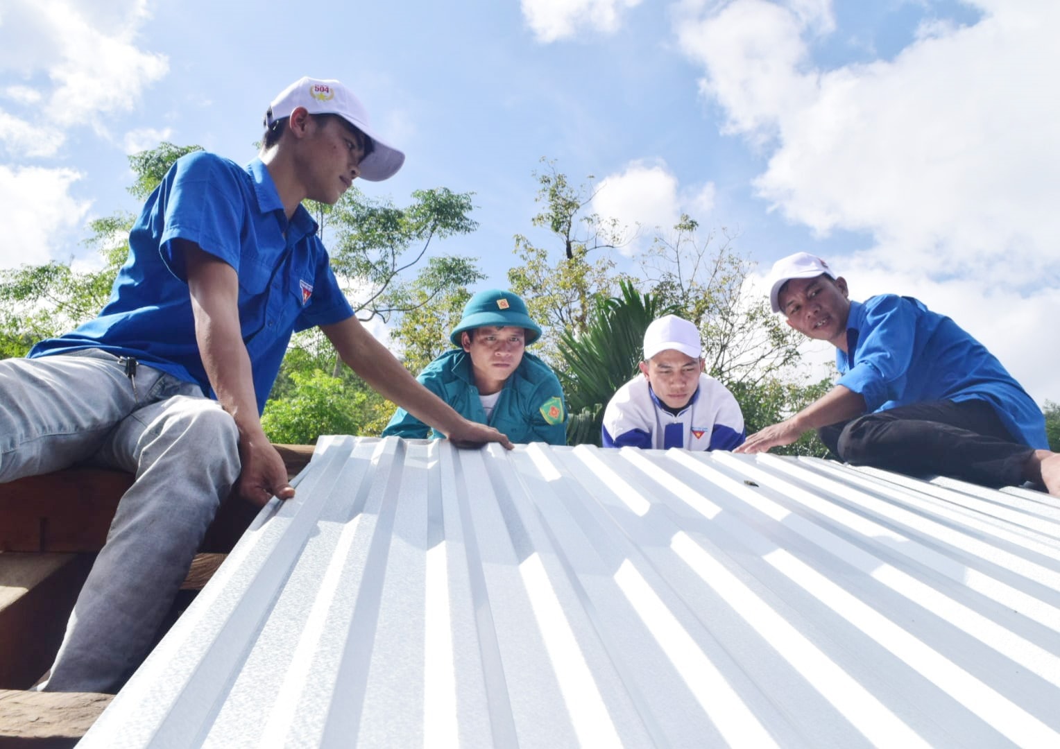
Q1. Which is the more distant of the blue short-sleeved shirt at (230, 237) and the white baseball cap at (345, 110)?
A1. the white baseball cap

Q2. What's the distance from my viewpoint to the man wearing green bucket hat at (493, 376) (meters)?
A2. 2.325 m

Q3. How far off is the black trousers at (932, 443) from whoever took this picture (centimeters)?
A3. 156.6 cm

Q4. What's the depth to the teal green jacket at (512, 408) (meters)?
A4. 2.264 m

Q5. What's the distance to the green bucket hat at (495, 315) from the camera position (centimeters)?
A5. 232.3 cm

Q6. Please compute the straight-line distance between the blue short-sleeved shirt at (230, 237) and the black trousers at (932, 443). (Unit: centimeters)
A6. 140.0 cm

